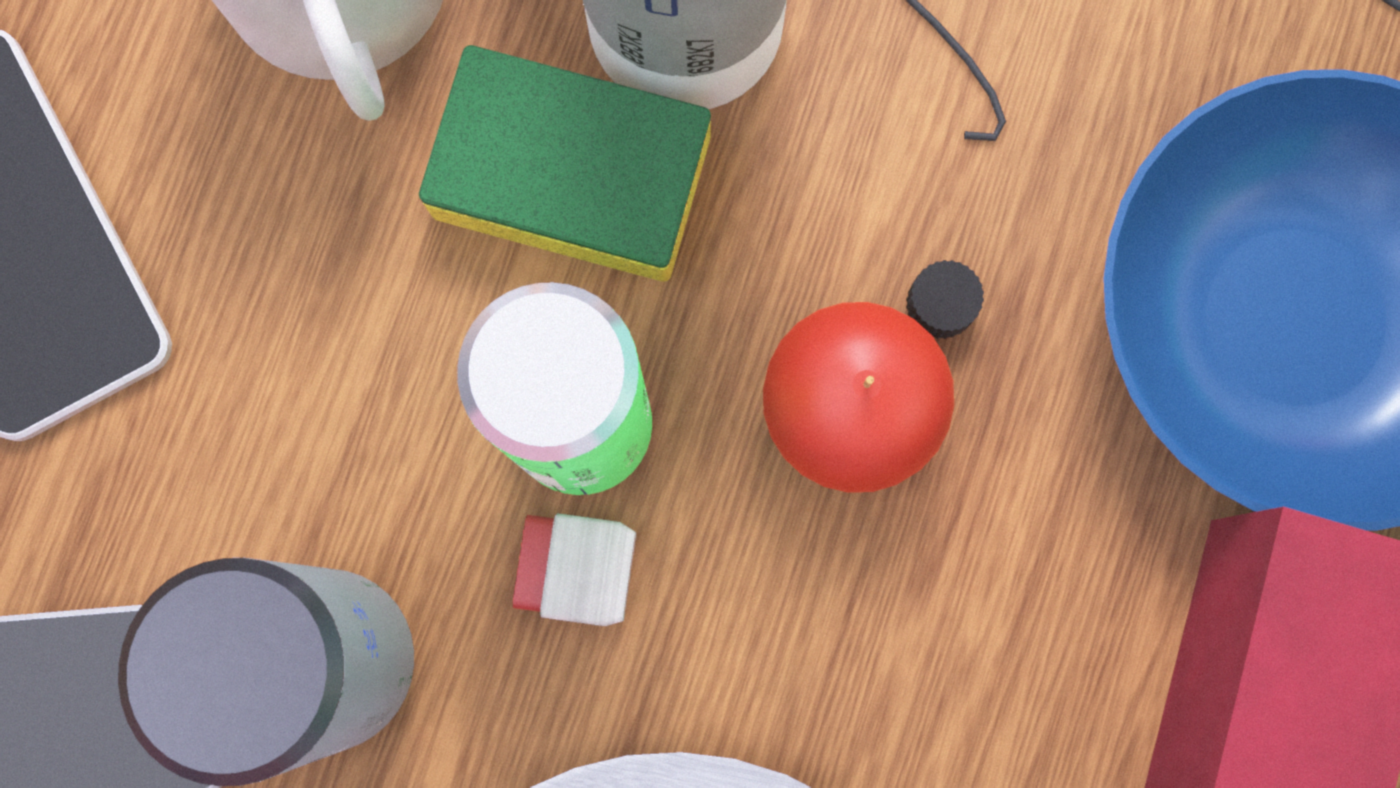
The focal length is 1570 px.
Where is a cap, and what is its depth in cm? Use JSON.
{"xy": [945, 298], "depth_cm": 57.7}
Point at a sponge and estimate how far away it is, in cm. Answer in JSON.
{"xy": [566, 162], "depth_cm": 57.1}
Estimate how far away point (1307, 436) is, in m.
0.581
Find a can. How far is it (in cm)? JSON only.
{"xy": [261, 668], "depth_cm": 45.5}
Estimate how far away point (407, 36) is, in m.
0.598
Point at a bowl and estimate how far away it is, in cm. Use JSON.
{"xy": [1271, 294], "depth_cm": 59.0}
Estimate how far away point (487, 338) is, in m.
0.456
